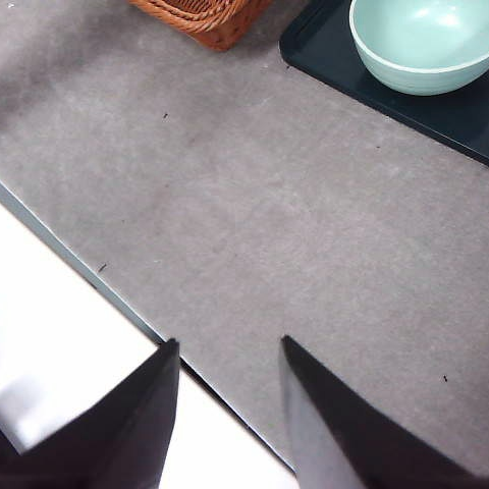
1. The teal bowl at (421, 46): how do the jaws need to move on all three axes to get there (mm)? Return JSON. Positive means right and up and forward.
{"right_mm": 162, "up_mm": 86, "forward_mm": 317}
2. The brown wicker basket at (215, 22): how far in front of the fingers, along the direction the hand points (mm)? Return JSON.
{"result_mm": 319}
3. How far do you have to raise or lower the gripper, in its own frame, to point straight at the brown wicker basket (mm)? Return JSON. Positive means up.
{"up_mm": 104}
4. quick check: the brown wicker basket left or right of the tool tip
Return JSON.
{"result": "left"}
